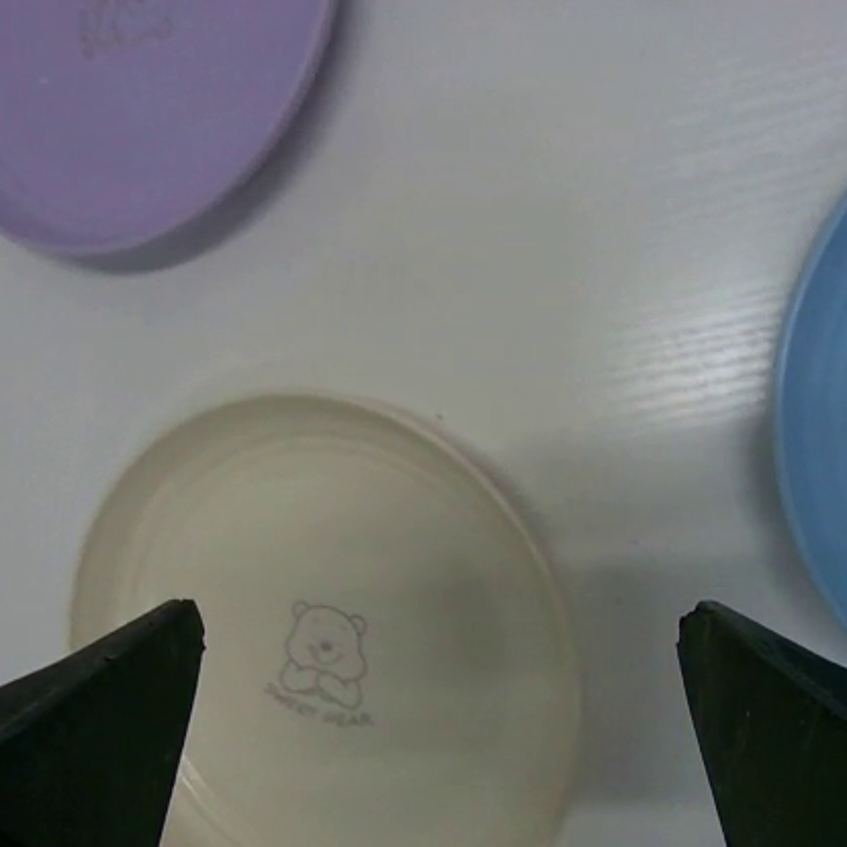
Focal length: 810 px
Input: How should the gripper move sideways to line up with the lilac plate at x=84, y=123: to the left or to the right?
Output: left
Input: Is it true that advancing the gripper 110 millimetres would make its fingertips undershoot the lilac plate at x=84, y=123? Write 1 for yes and 0 for no.
Output: 1
